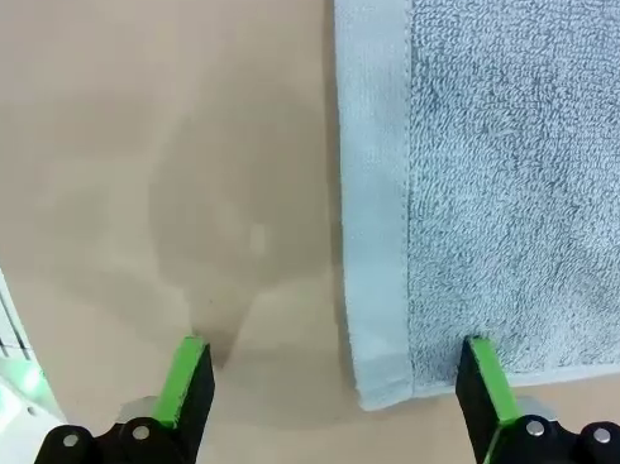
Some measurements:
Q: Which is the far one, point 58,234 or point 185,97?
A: point 58,234
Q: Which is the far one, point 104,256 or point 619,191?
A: point 104,256
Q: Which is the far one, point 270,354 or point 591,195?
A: point 270,354
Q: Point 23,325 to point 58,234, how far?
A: 51 mm
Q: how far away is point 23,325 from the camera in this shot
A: 154 mm
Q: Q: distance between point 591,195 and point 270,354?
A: 114 mm
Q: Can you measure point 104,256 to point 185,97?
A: 59 mm
